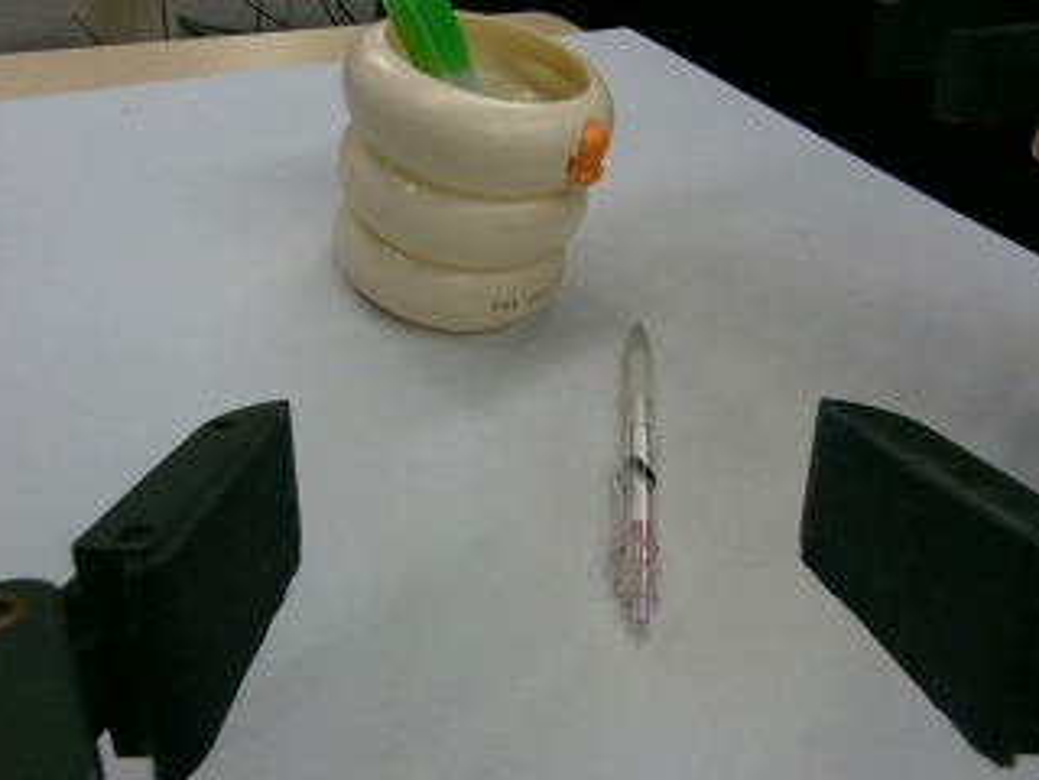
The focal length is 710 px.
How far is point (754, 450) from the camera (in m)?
0.29
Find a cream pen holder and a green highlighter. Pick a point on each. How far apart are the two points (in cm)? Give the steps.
Cream pen holder: at (469, 164), depth ≈ 23.5 cm
Green highlighter: at (433, 56), depth ≈ 25.7 cm
Gap in the image plane ≈ 4.9 cm
Depth gap = 25.7 − 23.5 = 2.2 cm
Distance = √(gap in the image plane² + depth gap²) = √(4.9² + 2.2²) = 5.4 cm
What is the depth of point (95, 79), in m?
0.42
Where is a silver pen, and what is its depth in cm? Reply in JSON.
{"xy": [631, 544], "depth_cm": 23.2}
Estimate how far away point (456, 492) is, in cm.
23.9
